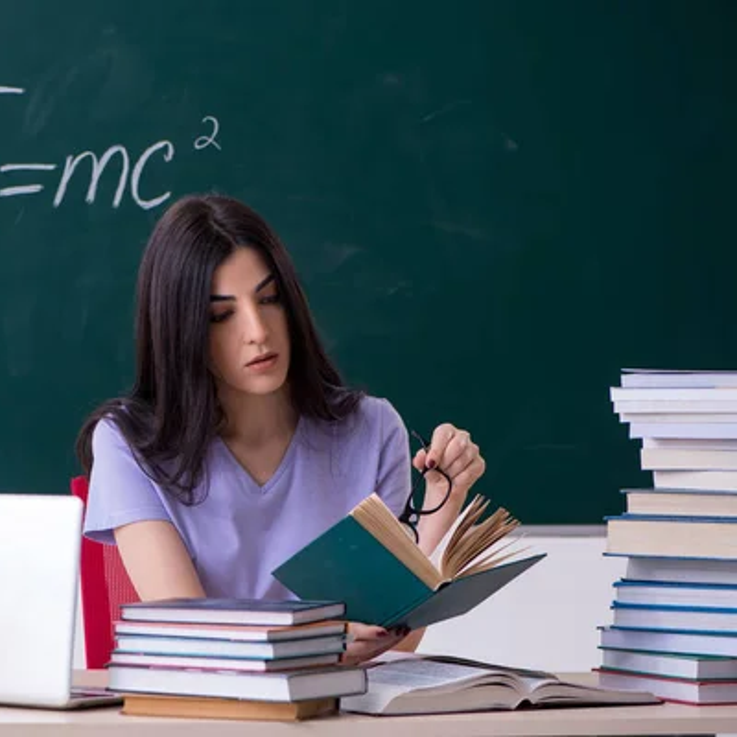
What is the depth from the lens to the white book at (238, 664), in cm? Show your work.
Opposite edges: (108, 662), (337, 664)
Physical size across the line of sight ≈ 23.0 cm
Size in pixels = √((337 - 108)² + (664 - 662)²) = 229 px
Focal length ≈ 2730 px
Distance from the camera = focal length × physical size / size in pixels = 2730 × 23.0 / 229 = 274.2 cm
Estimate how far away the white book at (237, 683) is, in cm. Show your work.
Opposite edges: (108, 685), (367, 685)
Physical size across the line of sight ≈ 26.0 cm
Size in pixels = 367 - 108 = 259 px
Distance from the camera = focal length × physical size / size in pixels = 2730 × 26.0 / 259 = 274.1 cm
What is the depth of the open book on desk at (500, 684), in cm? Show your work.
Opposite edges: (340, 700), (659, 700)
Physical size across the line of sight ≈ 32.9 cm
Size in pixels = 659 - 340 = 319 px
Distance from the camera = focal length × physical size / size in pixels = 2730 × 32.9 / 319 = 281.6 cm
